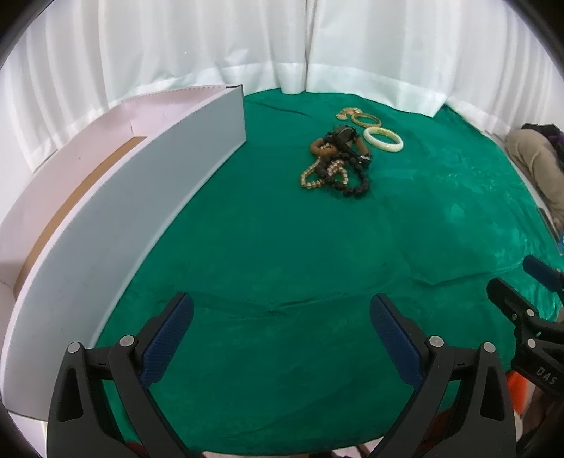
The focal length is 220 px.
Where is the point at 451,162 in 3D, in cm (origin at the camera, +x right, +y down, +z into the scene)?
(33.4, -13.7, 30.9)

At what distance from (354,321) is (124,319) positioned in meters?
0.205

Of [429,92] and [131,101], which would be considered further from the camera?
[429,92]

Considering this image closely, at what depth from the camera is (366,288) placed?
0.175 meters

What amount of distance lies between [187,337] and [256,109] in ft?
1.490

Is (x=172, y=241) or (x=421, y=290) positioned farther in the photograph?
(x=172, y=241)

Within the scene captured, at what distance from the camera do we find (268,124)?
1.235 feet

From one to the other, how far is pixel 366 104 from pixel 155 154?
0.482 metres

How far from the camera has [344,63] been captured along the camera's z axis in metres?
0.436

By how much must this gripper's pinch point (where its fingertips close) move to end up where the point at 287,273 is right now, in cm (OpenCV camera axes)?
(0.8, 0.0, 5.7)

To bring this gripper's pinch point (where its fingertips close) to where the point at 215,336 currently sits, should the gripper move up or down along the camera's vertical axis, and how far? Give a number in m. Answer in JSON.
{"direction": "down", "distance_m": 0.046}

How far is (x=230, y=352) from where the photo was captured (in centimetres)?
14.3

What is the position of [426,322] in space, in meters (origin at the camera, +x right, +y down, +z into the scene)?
(0.132, 0.080, 0.149)

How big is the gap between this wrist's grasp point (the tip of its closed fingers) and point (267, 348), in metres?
0.054

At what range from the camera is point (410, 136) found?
1.156 ft

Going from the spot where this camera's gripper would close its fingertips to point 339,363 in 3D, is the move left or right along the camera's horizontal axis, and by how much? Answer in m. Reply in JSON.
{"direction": "right", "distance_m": 0.045}

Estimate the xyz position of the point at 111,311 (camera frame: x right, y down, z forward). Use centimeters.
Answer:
(-16.6, 7.8, 15.7)

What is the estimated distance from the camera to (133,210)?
168 millimetres

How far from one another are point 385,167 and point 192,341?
0.326m

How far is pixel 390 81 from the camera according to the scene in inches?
16.76

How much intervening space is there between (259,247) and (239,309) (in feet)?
0.208

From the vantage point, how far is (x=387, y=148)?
1.039 feet

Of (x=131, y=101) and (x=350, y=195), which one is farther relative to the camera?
(x=131, y=101)

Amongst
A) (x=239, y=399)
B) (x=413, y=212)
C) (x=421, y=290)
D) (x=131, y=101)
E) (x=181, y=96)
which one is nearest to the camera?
(x=239, y=399)

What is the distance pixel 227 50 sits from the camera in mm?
394

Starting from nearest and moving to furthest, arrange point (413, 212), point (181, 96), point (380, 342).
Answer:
1. point (380, 342)
2. point (413, 212)
3. point (181, 96)

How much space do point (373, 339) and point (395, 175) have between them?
0.759 ft
